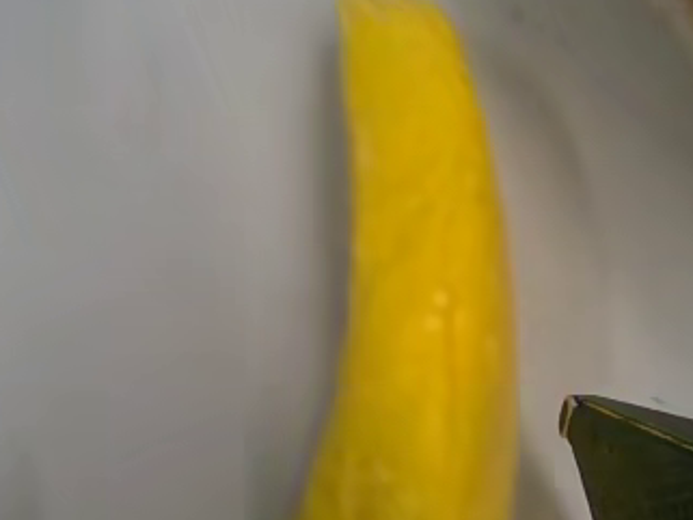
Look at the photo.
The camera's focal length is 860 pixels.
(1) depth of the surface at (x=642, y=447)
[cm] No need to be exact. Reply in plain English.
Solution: From the look of it, the surface at (x=642, y=447) is 9 cm from the camera.
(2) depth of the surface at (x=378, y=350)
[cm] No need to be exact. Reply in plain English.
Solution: From the look of it, the surface at (x=378, y=350) is 11 cm from the camera.
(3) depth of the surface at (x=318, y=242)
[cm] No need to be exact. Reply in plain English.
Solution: From the look of it, the surface at (x=318, y=242) is 16 cm from the camera.
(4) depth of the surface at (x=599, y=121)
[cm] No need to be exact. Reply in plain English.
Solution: From the look of it, the surface at (x=599, y=121) is 16 cm from the camera.
